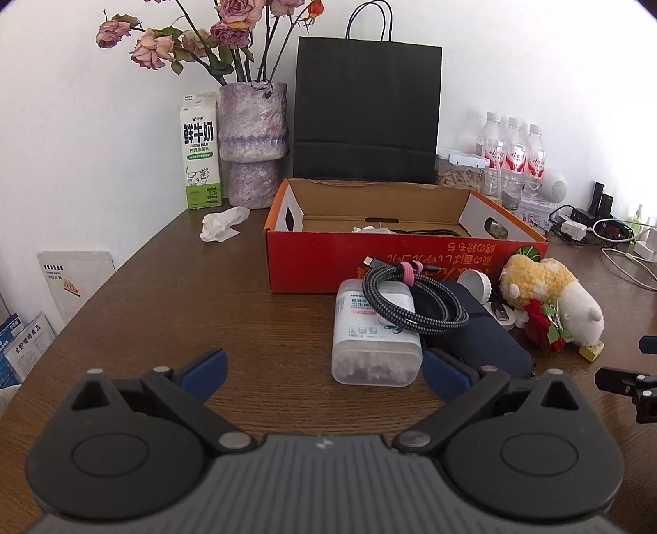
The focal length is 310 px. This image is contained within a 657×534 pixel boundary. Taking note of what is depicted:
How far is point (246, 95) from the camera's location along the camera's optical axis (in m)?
0.447

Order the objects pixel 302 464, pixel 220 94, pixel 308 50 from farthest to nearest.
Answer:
pixel 220 94 → pixel 308 50 → pixel 302 464

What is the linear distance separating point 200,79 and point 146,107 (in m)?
0.154

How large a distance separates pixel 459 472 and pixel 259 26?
717mm

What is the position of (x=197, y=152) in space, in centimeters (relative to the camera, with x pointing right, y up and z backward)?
(-24.6, 23.8, -52.2)

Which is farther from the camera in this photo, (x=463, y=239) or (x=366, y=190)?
(x=366, y=190)

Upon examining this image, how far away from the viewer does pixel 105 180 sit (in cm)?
64.0

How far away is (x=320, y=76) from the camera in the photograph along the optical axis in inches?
17.56

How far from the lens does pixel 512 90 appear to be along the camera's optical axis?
50.9cm

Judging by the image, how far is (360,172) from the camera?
1.725 feet

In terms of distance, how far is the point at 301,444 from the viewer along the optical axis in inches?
2.24

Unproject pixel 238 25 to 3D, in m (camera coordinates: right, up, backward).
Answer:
(-0.126, 0.361, -0.321)

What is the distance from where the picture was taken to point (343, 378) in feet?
0.696

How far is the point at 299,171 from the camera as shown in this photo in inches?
20.71

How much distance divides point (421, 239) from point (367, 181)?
27.4 centimetres

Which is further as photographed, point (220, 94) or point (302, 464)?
point (220, 94)

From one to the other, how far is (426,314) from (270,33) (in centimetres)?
48.5

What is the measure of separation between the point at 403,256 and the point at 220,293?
7.72 inches

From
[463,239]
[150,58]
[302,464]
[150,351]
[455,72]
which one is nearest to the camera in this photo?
[302,464]

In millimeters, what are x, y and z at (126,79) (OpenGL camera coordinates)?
(-483, 477, -512)

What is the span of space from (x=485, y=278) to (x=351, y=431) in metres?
0.205

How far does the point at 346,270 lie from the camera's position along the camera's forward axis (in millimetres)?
305

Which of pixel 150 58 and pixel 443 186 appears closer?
pixel 150 58
